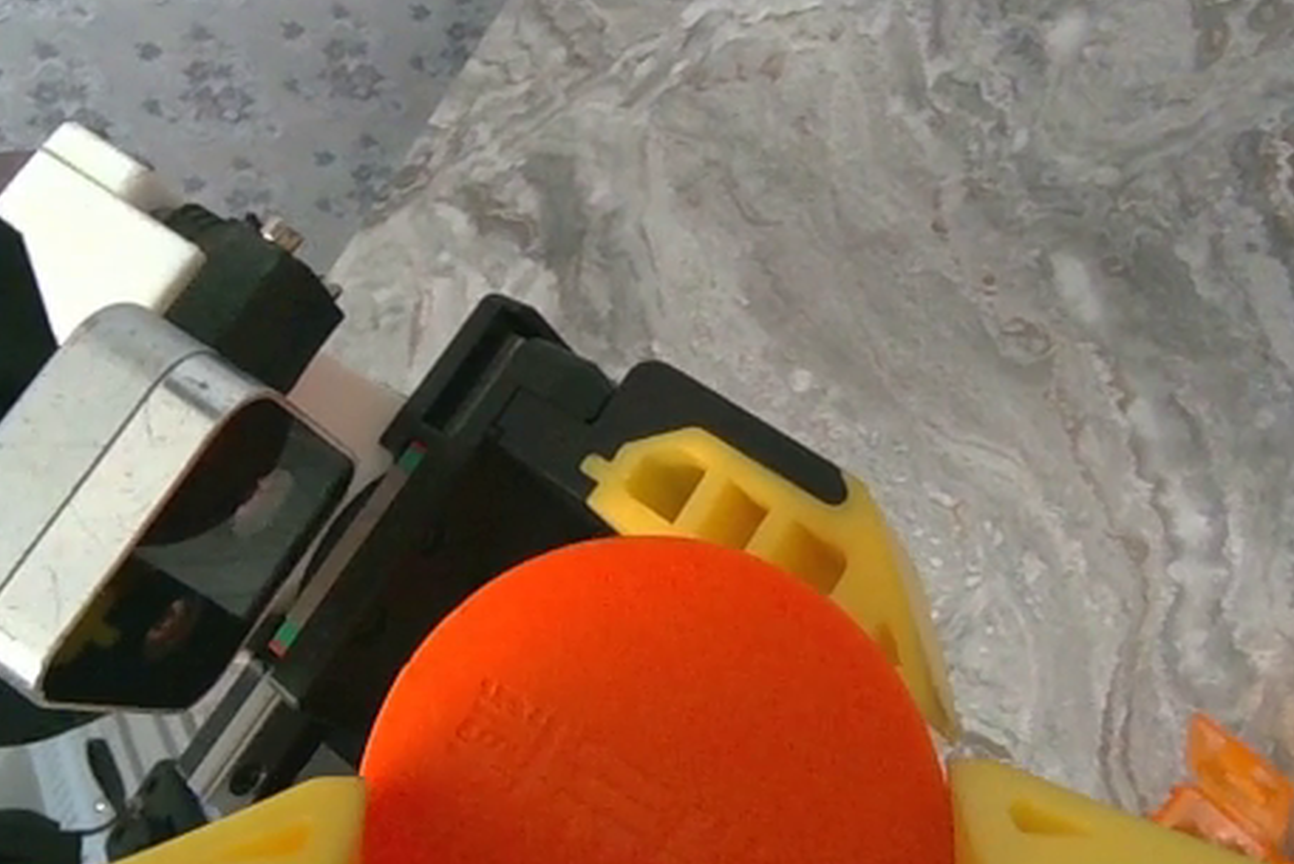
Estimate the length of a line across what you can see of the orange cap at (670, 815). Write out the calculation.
Physical size ≈ 4.5 cm
Edge pixels: (369, 815), (949, 815)
Size in pixels = 949 - 369 = 580 px
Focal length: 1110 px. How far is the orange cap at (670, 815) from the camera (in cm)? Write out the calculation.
Distance = focal length × physical size / size in pixels = 1110 × 4.5 / 580 = 8.6 cm
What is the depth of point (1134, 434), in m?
0.370
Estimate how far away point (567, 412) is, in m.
0.176
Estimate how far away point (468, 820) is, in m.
0.087
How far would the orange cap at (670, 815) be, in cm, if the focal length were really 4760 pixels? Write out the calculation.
Distance = focal length × physical size / size in pixels = 4760 × 4.5 / 580 = 36.9 cm
